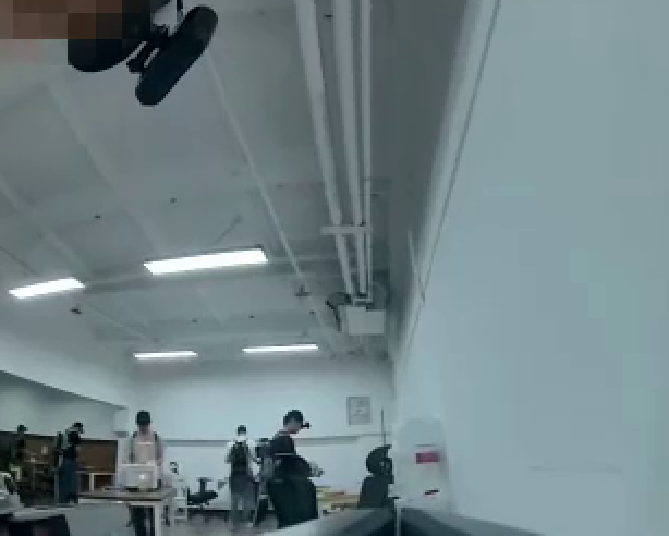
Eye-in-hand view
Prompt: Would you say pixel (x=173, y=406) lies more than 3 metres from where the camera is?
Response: yes

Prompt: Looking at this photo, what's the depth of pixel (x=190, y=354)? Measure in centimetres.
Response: 501.8 centimetres

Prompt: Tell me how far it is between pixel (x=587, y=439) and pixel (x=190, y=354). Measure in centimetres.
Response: 545.6 centimetres

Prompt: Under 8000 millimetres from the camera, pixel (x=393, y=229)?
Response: yes

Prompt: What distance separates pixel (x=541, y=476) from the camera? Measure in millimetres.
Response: 518 millimetres

